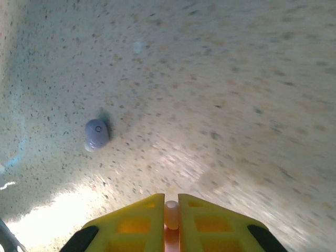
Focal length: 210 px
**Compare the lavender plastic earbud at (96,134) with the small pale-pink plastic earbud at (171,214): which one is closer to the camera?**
The small pale-pink plastic earbud.

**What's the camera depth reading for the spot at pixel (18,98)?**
21 cm.

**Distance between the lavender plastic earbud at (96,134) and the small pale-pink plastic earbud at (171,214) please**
9 cm.

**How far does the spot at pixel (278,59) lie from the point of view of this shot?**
9 cm.

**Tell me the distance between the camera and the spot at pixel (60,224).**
21 cm.

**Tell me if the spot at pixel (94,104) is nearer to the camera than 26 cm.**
Yes.

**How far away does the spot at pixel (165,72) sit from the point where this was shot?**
12 cm.

